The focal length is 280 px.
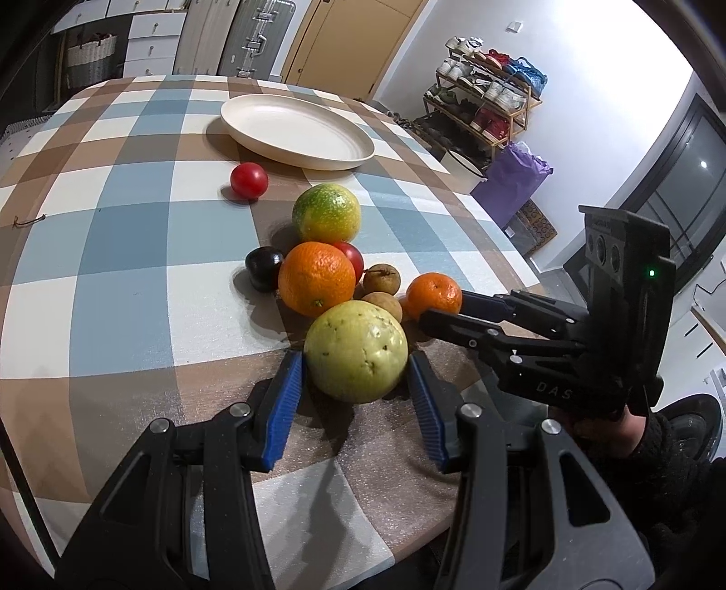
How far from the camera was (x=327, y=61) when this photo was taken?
5.959 feet

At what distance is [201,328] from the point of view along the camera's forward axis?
0.132 meters

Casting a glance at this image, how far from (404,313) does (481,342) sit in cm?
6.2

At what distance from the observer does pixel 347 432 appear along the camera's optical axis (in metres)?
0.132

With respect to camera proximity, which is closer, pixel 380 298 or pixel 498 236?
pixel 380 298

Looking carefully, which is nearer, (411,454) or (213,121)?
(411,454)

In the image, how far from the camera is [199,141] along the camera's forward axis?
0.762 ft

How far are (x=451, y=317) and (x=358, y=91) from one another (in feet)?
9.029

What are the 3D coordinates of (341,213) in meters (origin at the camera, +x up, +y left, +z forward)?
(0.045, 0.009, 0.175)

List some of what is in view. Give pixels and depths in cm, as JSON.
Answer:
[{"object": "pale green guava", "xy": [356, 352], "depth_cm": 10.4}, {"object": "shoe rack", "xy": [486, 114], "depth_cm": 125.1}, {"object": "empty cream plate", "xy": [295, 132], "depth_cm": 31.4}, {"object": "green-yellow citrus", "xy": [327, 219], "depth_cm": 17.2}, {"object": "small red tomato", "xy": [248, 180], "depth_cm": 19.1}]

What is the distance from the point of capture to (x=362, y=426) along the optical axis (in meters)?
0.137

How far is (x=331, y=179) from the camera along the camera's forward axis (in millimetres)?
280

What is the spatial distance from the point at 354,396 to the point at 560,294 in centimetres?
205.7

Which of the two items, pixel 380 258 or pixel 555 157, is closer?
pixel 380 258

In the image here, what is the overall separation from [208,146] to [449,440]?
0.304 m

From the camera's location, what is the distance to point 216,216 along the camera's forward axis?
18.3cm

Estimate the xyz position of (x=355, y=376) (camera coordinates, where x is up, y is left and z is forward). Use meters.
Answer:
(-0.035, 0.000, 0.103)

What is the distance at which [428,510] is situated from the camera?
115mm
